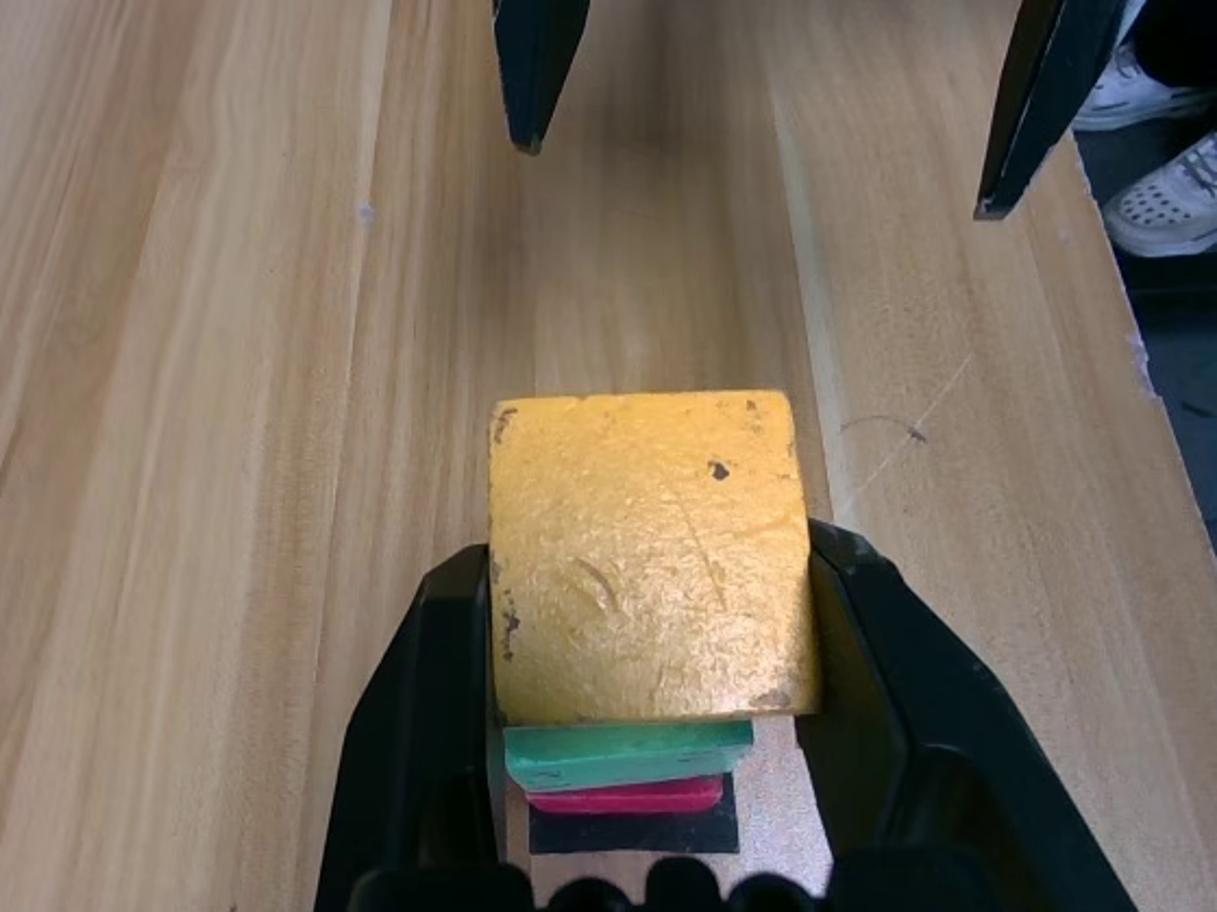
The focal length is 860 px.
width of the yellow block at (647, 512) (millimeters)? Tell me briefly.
Around 37 mm, I'd say.
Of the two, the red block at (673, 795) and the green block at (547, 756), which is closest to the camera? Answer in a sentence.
The green block is closer.
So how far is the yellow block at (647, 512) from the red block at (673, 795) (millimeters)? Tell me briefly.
Estimated: 92 mm.
